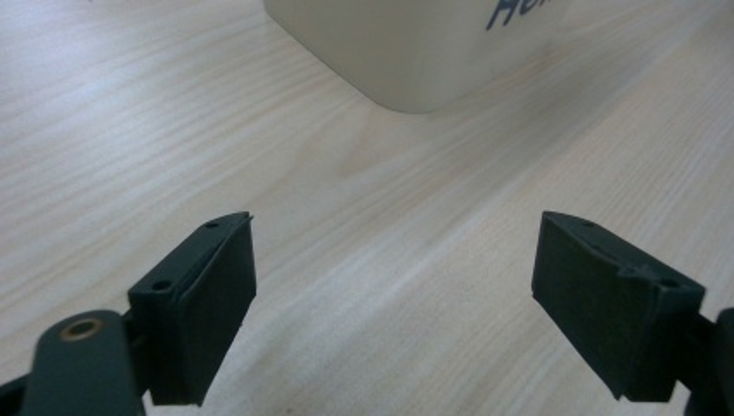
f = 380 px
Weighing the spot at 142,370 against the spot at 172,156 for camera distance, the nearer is the spot at 142,370.
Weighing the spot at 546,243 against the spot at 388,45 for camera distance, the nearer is the spot at 546,243.
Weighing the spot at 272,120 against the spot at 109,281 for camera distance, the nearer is the spot at 109,281.
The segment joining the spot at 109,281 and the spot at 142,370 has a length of 8.2 cm.
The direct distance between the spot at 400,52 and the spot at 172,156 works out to 10.6 cm.
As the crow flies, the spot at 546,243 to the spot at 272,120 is 13.1 cm.
